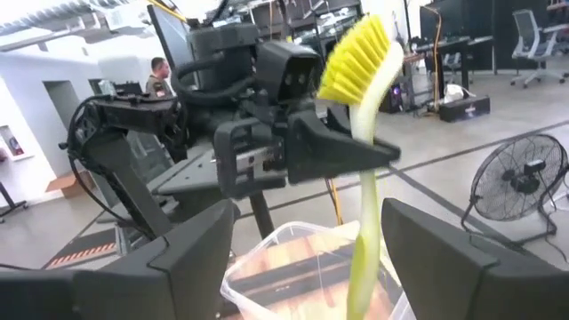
How far to go forward till I'm level with the yellow-green dish brush, in millimeters? No need to be exact.
121 mm
Vertically, in the tool's frame, how far is it from the tool tip's line to the yellow-green dish brush, in millimeters? No need to be exact.
up: 49 mm
Where does the yellow-green dish brush sit laterally compared with the fingertips, in millimeters? No need to be exact.
right: 48 mm
